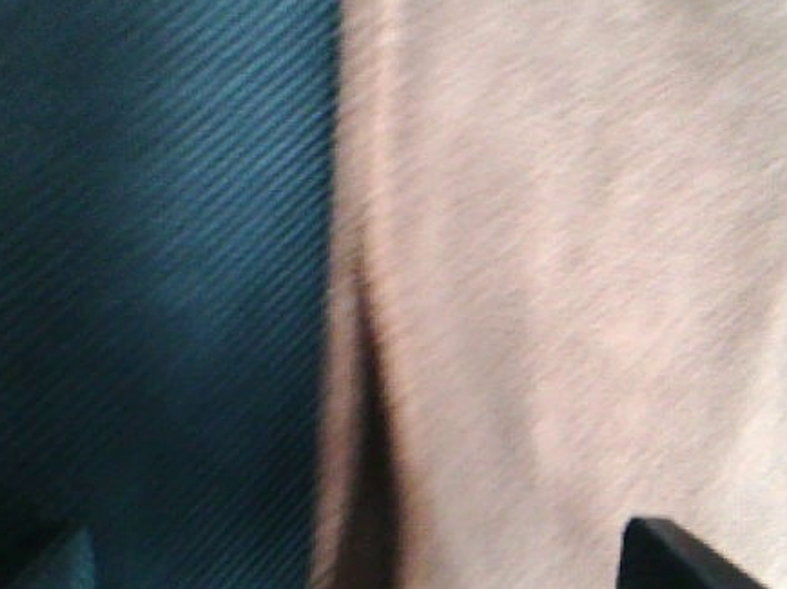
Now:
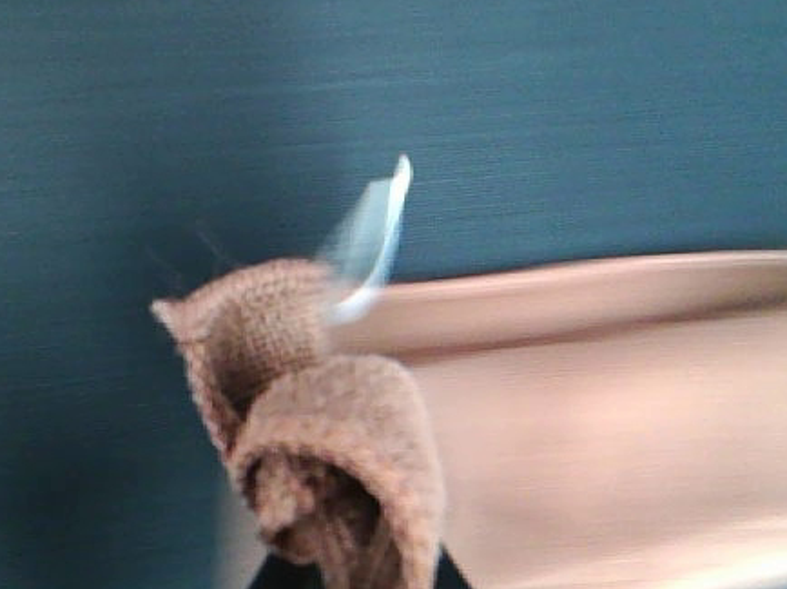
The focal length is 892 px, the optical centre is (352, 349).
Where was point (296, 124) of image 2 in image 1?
out of view
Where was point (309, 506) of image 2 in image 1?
moved
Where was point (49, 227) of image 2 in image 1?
out of view
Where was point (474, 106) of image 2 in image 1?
out of view
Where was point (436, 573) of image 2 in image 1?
on the gripper
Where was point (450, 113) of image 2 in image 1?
out of view
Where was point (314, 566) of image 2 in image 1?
on the gripper
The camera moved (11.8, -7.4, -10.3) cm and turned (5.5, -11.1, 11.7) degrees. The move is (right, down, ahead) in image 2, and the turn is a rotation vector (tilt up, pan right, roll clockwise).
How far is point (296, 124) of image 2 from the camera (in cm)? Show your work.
Same point in image 1: out of view, so can't triangulate
Estimated depth ~ 26.6 cm
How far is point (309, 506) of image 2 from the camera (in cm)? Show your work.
Same point in image 1: it moved, so can't triangulate
Estimated depth ~ 10.4 cm
